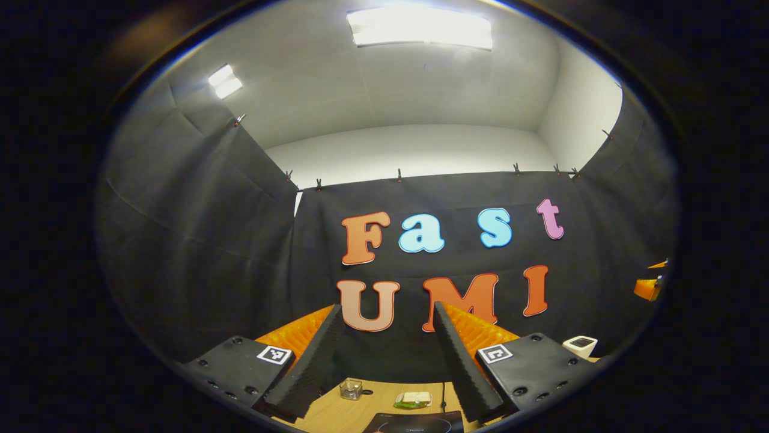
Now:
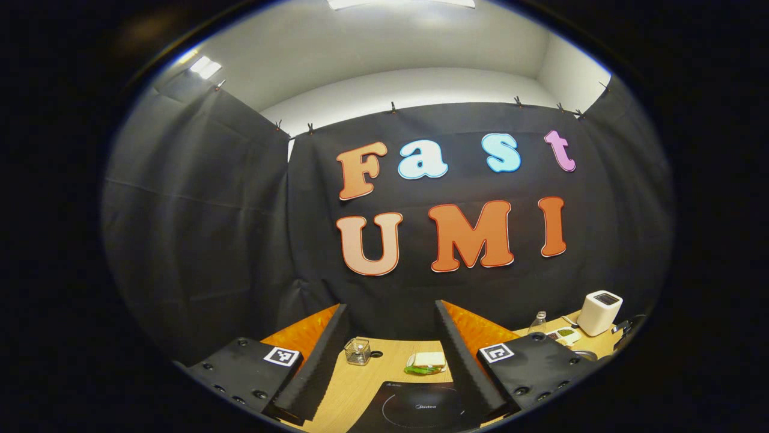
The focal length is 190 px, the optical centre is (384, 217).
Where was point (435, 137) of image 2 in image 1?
[435, 211]
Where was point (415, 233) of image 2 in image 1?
[410, 300]
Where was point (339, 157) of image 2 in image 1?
[344, 222]
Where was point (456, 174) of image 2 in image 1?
[452, 250]
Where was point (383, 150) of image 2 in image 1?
[386, 221]
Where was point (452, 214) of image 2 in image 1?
[444, 286]
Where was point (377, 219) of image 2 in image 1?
[376, 286]
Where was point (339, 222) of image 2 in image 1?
[339, 284]
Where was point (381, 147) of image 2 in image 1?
[385, 217]
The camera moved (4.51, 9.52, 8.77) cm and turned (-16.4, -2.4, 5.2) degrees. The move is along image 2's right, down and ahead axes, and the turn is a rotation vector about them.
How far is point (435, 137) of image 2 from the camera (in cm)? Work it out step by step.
In image 1: (435, 211)
Lens distortion: too large to triangulate
Depth ≈ 73.1 cm
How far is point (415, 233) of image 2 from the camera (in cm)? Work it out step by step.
In image 1: (410, 300)
Lens distortion: too large to triangulate
Depth ≈ 68.9 cm
